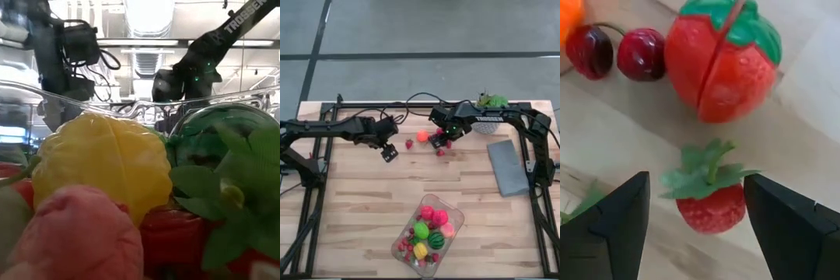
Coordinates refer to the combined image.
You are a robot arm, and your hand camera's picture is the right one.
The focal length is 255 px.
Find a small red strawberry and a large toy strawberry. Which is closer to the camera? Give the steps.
Small red strawberry: at (709, 206), depth ≈ 11.4 cm
Large toy strawberry: at (723, 57), depth ≈ 8.1 cm
Depths: 8.1 < 11.4
Closer: large toy strawberry
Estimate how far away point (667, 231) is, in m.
0.142
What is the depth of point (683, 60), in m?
0.089
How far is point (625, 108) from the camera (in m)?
0.129
